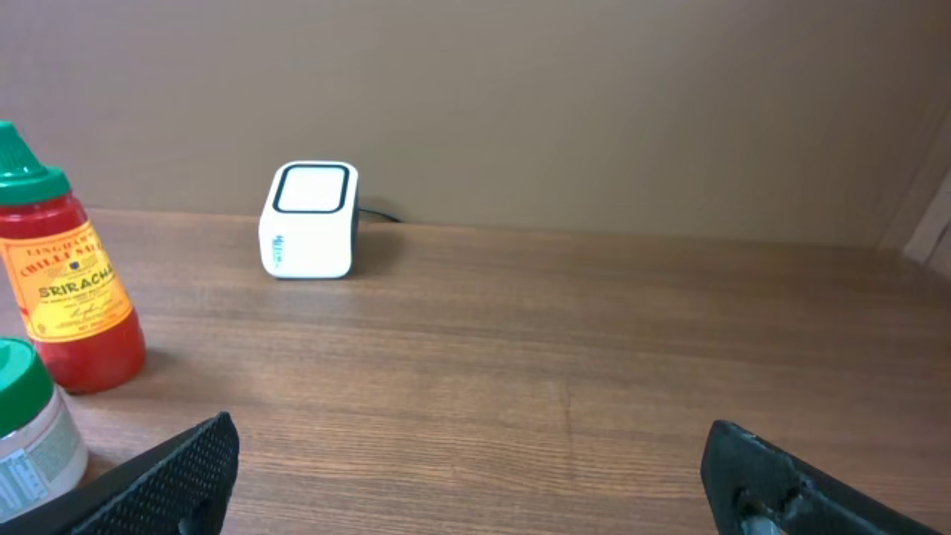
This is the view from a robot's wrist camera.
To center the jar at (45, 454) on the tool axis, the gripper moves 21.6 centimeters to the left and 11.6 centimeters down.
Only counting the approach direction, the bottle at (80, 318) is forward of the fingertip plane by 19.6 centimeters.
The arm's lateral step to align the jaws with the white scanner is 16.5 centimeters to the left.
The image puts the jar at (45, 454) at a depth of 24.2 centimeters.
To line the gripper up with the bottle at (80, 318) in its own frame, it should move 25.7 centimeters to the left and 9.0 centimeters down.
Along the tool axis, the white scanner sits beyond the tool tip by 38.4 centimeters.
